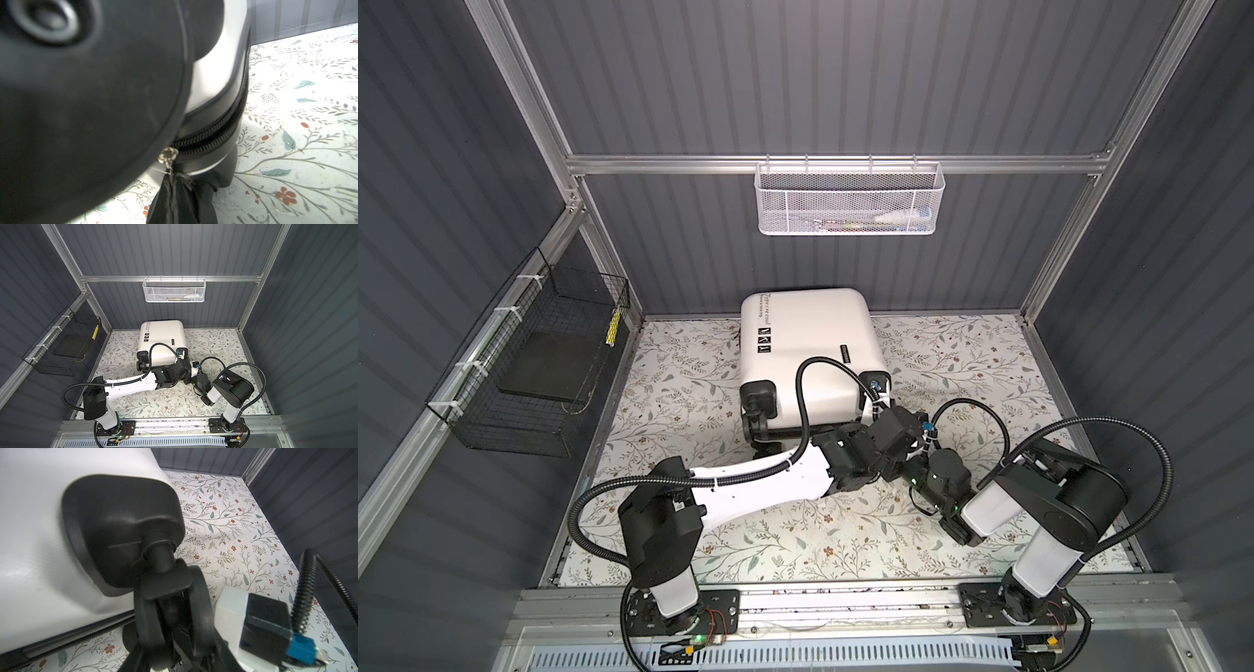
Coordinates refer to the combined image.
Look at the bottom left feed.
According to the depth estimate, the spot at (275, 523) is 0.52 metres from the camera.
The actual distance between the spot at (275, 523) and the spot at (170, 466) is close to 0.48 metres.
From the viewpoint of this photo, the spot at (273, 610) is 0.08 metres away.
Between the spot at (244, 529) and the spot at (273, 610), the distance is 0.40 metres.
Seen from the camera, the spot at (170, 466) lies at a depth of 0.49 metres.
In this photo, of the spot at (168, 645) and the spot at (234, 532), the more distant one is the spot at (234, 532).
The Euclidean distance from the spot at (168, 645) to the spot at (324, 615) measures 0.52 metres.
